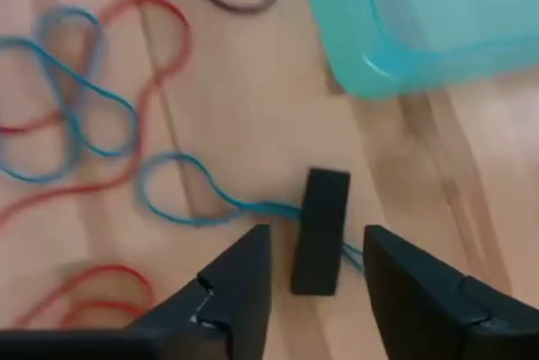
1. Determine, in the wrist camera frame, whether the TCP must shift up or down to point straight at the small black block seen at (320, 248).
Down.
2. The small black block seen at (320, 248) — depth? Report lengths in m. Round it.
~0.18 metres.
